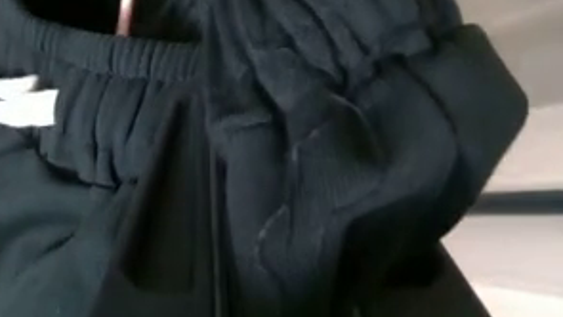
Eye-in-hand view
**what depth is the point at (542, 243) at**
0.815m

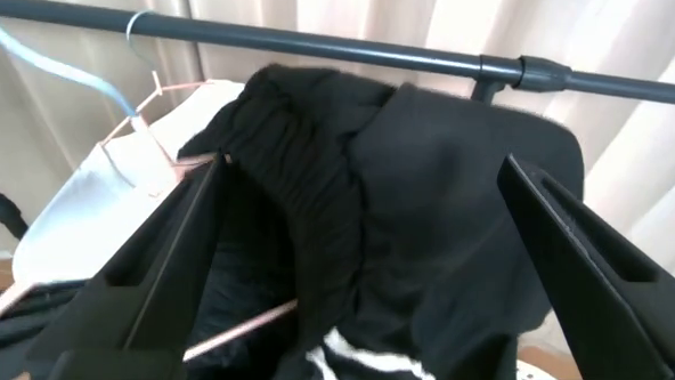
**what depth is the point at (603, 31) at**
0.535m

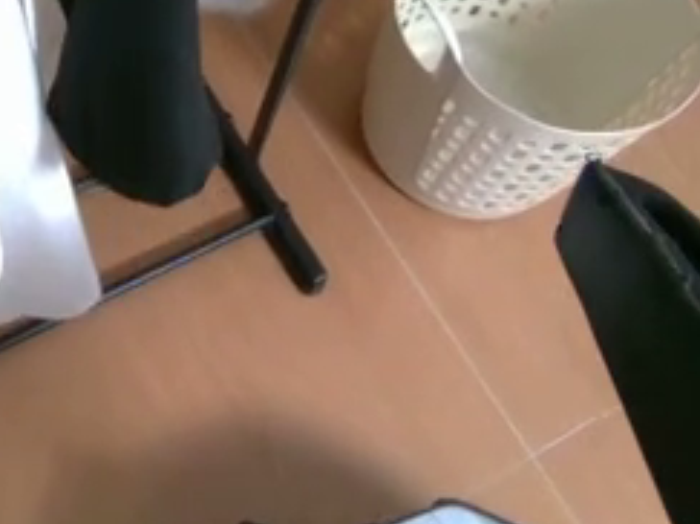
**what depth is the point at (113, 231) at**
1.313m

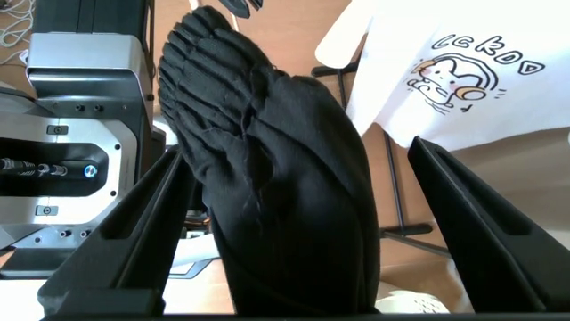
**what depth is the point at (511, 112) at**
0.560m

